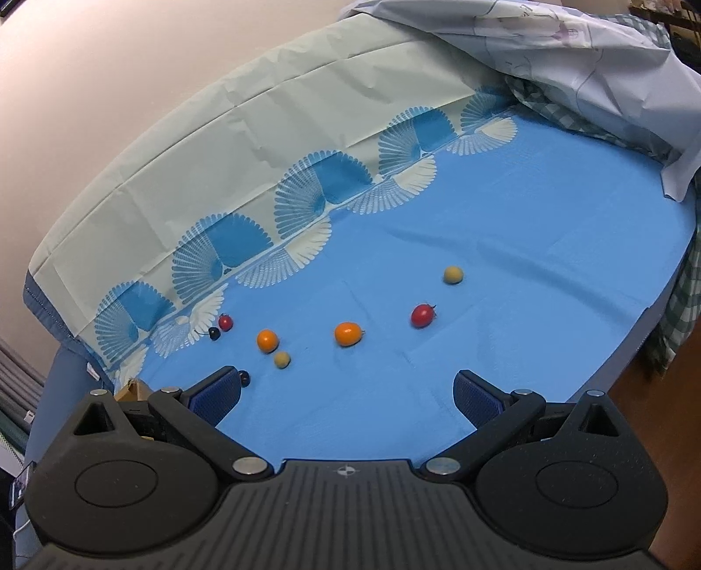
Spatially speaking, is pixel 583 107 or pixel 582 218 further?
pixel 583 107

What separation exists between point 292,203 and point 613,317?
70.0 centimetres

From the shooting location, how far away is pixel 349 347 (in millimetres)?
495

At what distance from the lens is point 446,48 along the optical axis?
0.70 m

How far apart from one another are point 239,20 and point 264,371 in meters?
0.91

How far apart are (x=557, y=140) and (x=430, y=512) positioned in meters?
0.86

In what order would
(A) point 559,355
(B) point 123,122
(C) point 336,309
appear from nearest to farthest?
(A) point 559,355 → (C) point 336,309 → (B) point 123,122

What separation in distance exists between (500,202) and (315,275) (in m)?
0.39

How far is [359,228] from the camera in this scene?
27.60 inches

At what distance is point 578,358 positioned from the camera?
31.7cm

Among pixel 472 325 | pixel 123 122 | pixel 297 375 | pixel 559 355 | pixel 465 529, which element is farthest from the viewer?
pixel 123 122

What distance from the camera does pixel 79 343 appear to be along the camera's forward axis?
685 mm

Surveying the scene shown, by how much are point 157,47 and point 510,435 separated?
104.0 cm

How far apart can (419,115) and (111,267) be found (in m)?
0.89

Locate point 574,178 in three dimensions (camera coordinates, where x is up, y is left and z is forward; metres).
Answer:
(0.231, -0.456, 0.514)

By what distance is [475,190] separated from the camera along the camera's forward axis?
61.7 centimetres

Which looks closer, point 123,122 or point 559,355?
point 559,355

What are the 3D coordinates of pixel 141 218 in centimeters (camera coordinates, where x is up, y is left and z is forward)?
(18.1, 49.3, 66.3)

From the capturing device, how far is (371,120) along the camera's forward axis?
0.74 metres

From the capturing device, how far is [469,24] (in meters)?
0.59

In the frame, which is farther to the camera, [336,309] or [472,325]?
[336,309]

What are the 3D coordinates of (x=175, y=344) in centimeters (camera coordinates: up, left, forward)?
(-12.3, 41.5, 71.0)

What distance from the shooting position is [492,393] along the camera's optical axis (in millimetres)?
99
